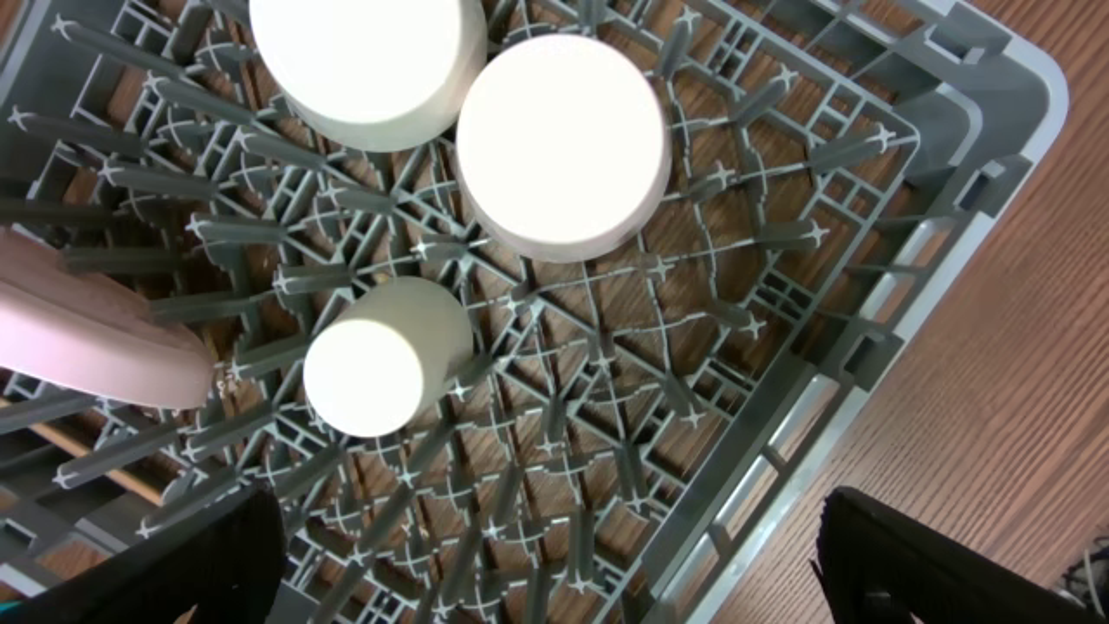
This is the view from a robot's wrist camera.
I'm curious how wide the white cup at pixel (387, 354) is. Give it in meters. Around 0.059 m
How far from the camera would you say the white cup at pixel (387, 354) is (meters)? Around 0.257 m
